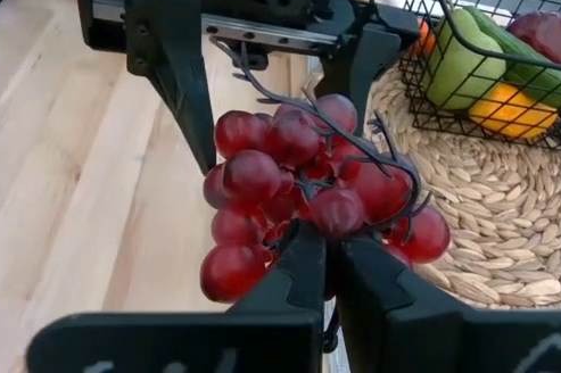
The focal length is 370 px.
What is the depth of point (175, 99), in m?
0.175
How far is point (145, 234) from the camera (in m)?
0.292
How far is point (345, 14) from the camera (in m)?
0.210
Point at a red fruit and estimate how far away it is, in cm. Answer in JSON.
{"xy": [242, 129], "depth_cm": 12.5}
